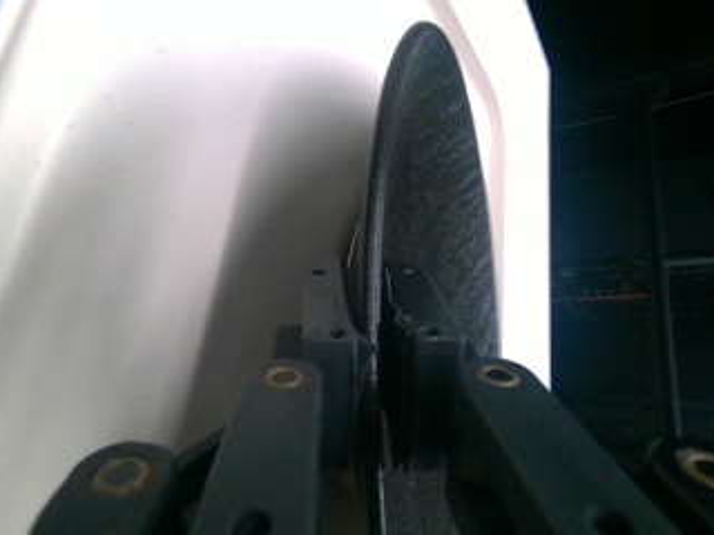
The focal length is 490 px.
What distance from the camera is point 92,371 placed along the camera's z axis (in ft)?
0.306

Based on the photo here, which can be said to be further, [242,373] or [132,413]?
[242,373]

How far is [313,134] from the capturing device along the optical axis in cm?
16.1

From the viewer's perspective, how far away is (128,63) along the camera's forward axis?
4.08 inches

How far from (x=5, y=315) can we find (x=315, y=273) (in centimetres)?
6.2

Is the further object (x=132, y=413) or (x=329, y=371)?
(x=132, y=413)

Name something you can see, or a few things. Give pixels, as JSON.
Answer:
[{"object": "plate", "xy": [429, 188]}]

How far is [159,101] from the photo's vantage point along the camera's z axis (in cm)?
11.0

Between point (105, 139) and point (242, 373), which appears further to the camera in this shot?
point (242, 373)

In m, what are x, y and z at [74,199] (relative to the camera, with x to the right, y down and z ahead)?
(-0.056, -0.013, 0.092)

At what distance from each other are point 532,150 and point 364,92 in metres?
0.303

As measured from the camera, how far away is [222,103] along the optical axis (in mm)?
127

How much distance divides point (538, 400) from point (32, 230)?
8.9 cm

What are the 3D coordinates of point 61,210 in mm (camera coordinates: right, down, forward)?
(-57, -11, 89)

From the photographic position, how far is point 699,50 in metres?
1.201

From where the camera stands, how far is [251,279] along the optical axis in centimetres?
13.3

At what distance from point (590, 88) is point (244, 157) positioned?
4.673 feet

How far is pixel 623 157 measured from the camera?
1355 millimetres
